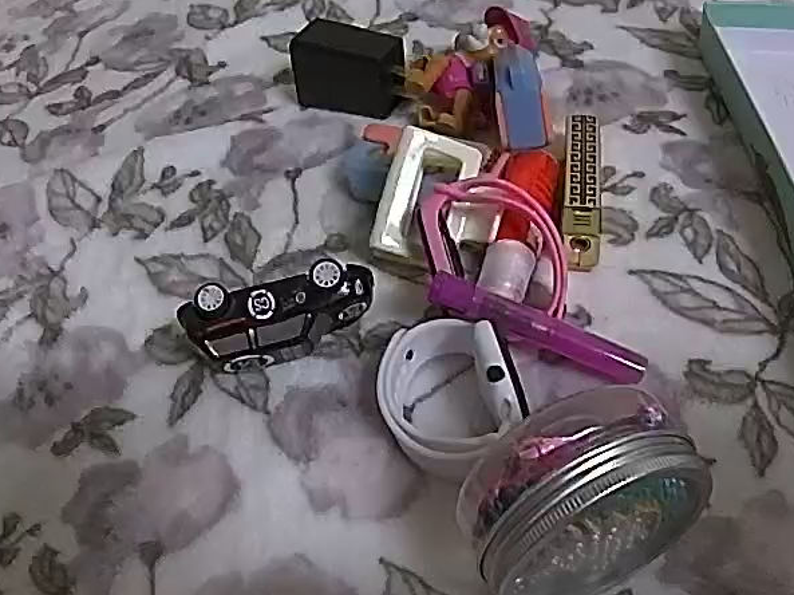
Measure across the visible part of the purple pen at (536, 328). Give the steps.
True size ≈ 8.2 cm
Edges: (429, 282), (644, 375)
Size in the image = √((644 - 429)² + (375 - 282)²) = 234 px
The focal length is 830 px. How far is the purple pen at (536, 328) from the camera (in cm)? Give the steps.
Depth = focal length × true size / size in the image = 830 × 8.2 / 234 = 29.1 cm
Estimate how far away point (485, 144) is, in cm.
37.2
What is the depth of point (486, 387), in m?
0.258
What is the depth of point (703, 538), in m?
0.251
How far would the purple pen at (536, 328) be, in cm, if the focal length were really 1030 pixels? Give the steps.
Depth = focal length × true size / size in the image = 1030 × 8.2 / 234 = 36.1 cm
